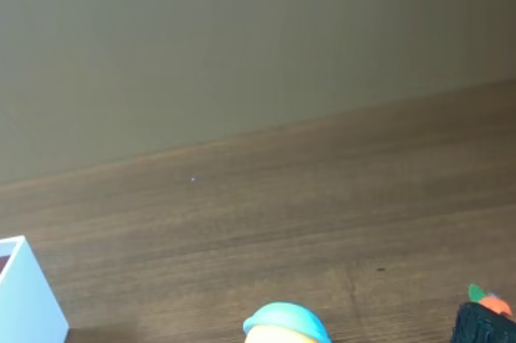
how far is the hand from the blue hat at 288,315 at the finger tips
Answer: 20.1 cm.
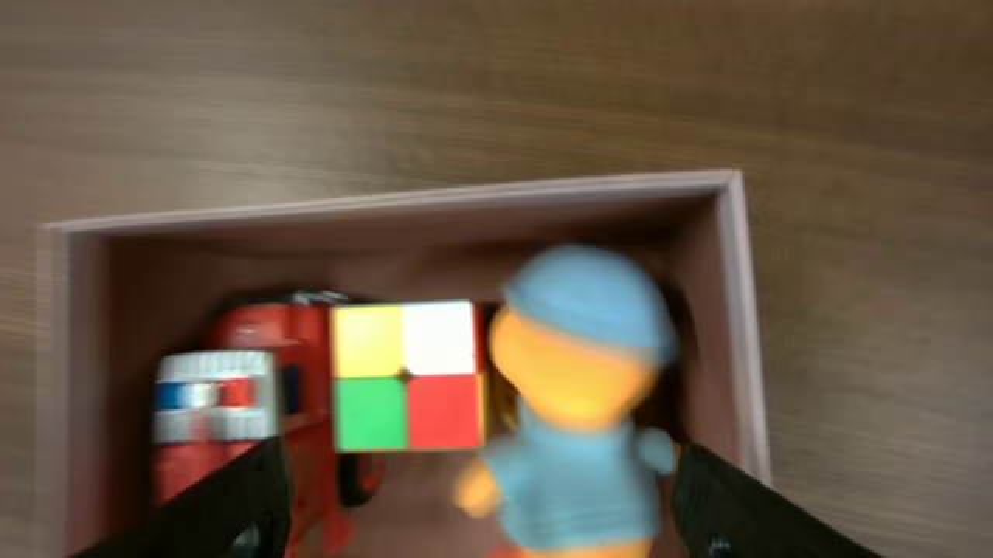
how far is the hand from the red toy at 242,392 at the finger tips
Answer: 9.8 cm.
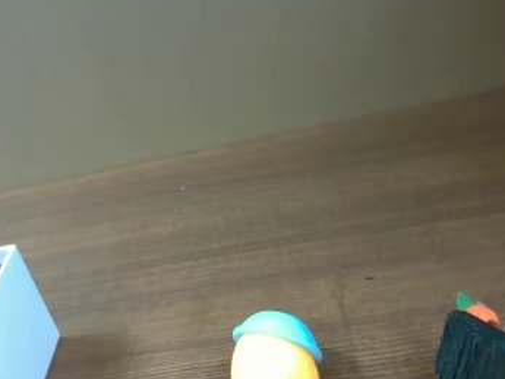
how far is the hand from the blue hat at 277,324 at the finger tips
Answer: 20.1 cm.
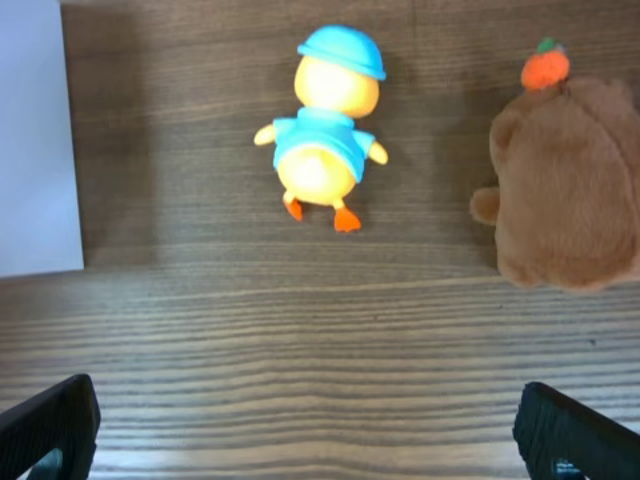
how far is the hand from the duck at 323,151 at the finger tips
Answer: 16.4 cm.
